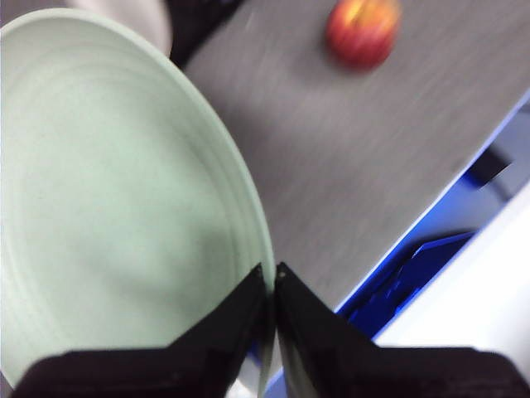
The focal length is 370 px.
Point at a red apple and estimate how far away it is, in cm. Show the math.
Pixel: (362, 31)
Edge pixels: (325, 35), (395, 35)
Span in pixels = 395 − 325 = 70 px
Real span ≈ 7.4 cm
Distance = focal length × real span ÷ span in pixels = 370 × 7.4 ÷ 70 = 39.1 cm
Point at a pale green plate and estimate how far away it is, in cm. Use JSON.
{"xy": [108, 191], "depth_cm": 17.6}
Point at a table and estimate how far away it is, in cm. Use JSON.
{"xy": [331, 165], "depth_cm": 41.4}
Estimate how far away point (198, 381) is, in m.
0.052
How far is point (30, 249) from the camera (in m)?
0.192
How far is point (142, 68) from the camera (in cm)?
13.9
